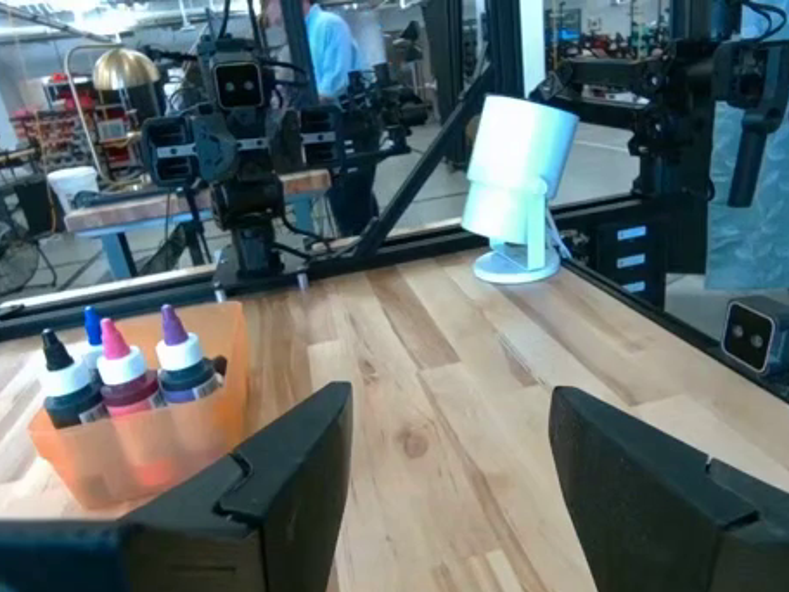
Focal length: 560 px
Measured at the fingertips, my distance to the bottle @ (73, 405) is 33.0 cm.
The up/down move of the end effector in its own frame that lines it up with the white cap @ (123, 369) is 9.6 cm down.
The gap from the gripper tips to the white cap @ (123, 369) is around 30.9 cm.
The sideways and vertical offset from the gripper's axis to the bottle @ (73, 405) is 22.3 cm left and 11.7 cm down.
